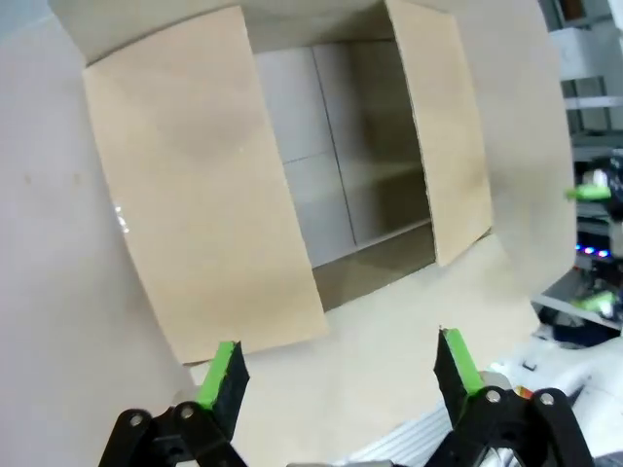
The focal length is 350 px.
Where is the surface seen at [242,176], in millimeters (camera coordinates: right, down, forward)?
(-51, -50, 227)

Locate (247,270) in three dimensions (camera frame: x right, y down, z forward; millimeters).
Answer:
(-51, 14, 247)

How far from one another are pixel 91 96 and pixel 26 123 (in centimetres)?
14.3

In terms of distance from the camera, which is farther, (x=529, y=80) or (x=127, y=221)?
(x=529, y=80)

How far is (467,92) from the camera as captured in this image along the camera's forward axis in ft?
1.078

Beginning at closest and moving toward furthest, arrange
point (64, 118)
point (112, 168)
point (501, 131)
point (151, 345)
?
1. point (112, 168)
2. point (64, 118)
3. point (151, 345)
4. point (501, 131)

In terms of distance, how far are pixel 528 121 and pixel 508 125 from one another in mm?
71

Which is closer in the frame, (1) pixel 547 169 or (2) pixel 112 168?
(2) pixel 112 168

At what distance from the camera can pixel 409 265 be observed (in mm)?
361

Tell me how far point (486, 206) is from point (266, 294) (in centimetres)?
28.0

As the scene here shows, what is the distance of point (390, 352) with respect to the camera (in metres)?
0.310

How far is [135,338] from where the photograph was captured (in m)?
0.343

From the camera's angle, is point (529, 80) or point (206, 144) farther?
point (529, 80)

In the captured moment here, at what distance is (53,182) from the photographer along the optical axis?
278 millimetres

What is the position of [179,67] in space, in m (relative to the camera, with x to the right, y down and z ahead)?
(-0.093, -0.123, 0.201)

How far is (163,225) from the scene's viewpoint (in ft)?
0.761

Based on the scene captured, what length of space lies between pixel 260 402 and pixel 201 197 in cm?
17.0

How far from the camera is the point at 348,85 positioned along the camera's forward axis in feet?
1.251

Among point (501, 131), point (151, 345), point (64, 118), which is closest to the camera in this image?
point (64, 118)

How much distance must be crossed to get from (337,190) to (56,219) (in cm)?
31.2

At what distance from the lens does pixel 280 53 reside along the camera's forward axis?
345mm

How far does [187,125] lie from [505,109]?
1.737ft

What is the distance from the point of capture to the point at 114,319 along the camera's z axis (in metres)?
0.330
